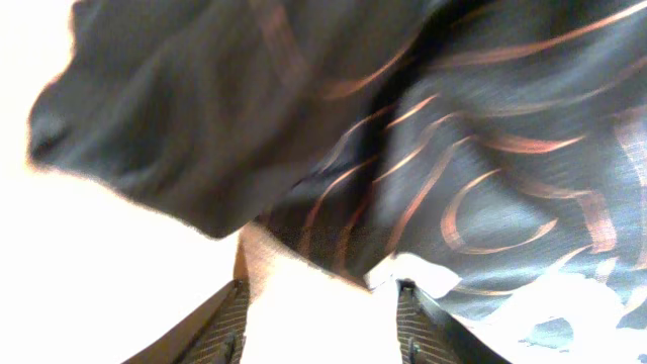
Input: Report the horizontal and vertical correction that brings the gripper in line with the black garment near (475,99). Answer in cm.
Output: right by 3.5, up by 5.6
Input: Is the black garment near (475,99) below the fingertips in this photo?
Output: no
